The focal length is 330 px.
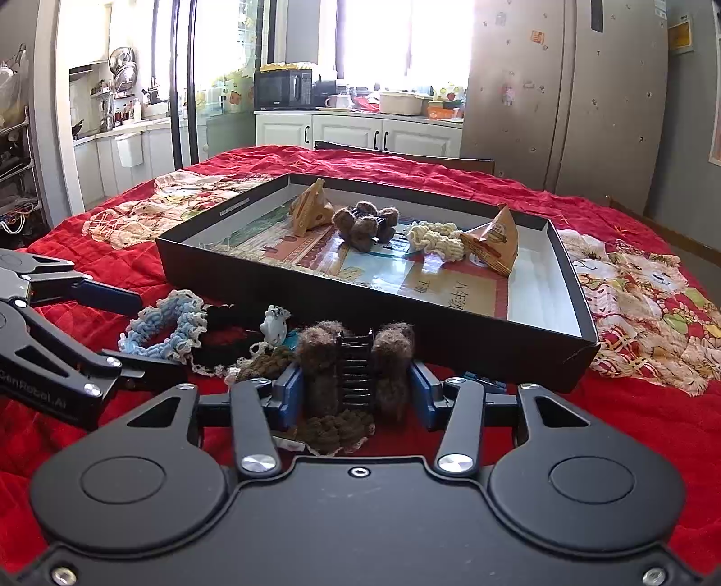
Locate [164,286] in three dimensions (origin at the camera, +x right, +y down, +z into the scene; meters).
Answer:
(-0.161, 0.003, 0.247)

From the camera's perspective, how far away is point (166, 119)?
210.7cm

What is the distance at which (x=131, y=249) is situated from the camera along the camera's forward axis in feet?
0.989

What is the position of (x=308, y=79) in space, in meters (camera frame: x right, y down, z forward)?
(-0.297, -1.227, 1.743)

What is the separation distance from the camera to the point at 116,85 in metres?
2.483

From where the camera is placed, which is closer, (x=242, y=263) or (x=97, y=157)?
(x=242, y=263)

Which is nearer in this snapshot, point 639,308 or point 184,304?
point 184,304

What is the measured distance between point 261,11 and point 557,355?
8.804 ft

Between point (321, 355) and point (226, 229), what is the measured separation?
0.235m

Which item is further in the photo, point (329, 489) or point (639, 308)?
point (639, 308)

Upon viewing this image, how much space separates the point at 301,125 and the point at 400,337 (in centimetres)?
205.8

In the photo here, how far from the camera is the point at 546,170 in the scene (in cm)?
119.4

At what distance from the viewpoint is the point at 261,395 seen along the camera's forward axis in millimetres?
93

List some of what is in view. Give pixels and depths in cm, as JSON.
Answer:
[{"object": "black shallow box", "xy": [450, 325], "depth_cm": 17.3}, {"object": "brown fuzzy hair clip", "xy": [355, 360], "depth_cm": 13.2}, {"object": "blue scrunchie", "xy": [165, 325], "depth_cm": 19.5}]

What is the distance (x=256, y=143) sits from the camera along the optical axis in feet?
6.883

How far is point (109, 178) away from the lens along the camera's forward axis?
2661 mm

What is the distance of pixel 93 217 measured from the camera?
14.63 inches

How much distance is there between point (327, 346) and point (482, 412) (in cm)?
6.7
